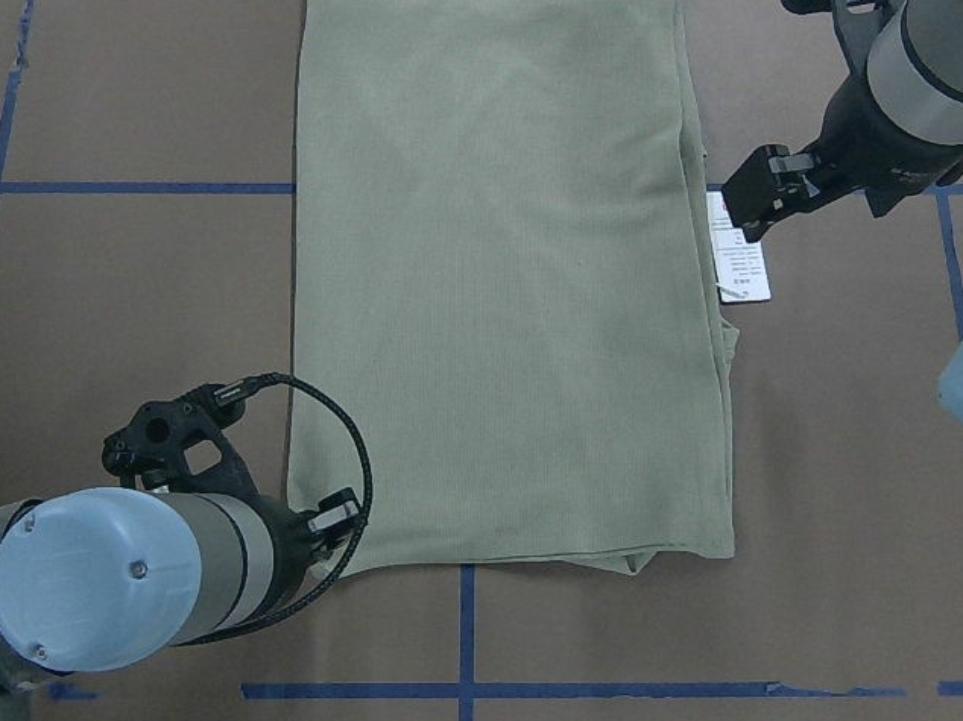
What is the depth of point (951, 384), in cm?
47.6
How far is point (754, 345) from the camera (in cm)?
85.3
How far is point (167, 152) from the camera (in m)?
0.911
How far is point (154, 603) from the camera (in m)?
0.447
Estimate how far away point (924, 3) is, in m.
0.484
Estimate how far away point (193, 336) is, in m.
0.854
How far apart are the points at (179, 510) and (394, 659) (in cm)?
31.6
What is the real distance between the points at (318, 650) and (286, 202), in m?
0.363
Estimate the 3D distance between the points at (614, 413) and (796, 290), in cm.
18.4
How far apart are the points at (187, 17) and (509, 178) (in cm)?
33.6
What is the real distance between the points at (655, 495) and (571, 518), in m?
0.065
